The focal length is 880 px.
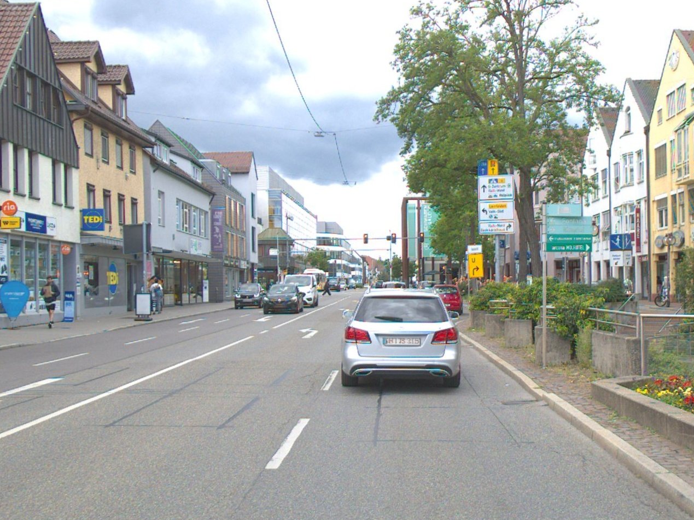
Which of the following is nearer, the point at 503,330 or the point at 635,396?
the point at 635,396

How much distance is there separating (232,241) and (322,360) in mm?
58900

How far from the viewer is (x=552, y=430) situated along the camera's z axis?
9.36 meters

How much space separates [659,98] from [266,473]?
184ft

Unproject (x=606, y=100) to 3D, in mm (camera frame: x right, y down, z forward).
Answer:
(12354, -7245, 41371)

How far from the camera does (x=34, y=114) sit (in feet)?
114

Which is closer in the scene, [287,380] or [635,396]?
[635,396]

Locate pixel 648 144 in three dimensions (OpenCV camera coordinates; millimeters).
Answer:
(20839, -7657, 59784)

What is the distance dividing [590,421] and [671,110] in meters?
50.7

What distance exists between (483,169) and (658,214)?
2699 cm

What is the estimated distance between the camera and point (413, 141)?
43.6 metres

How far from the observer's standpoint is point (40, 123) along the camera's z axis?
34816 millimetres

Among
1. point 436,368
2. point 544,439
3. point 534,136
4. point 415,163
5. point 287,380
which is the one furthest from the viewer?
point 415,163

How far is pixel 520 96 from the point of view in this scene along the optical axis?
41234 mm

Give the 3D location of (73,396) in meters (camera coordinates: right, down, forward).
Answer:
(-3.79, 1.82, 12.63)

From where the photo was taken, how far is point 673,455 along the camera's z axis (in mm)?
7458

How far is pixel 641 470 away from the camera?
720 cm

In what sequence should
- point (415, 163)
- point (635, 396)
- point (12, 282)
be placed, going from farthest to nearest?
point (415, 163) → point (12, 282) → point (635, 396)

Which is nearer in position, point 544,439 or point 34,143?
point 544,439

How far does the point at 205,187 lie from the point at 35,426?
5485cm

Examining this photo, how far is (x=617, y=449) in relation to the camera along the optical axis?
798 centimetres

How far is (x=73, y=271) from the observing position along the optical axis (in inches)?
1527

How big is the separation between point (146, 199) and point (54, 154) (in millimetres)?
14609
